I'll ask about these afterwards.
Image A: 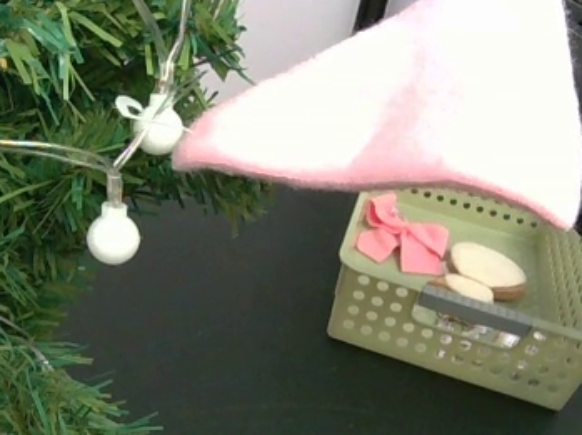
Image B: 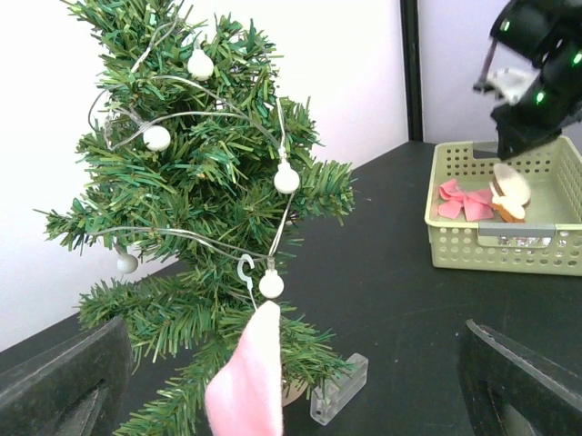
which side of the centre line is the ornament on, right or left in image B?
Left.

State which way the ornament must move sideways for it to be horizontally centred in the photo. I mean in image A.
Right.

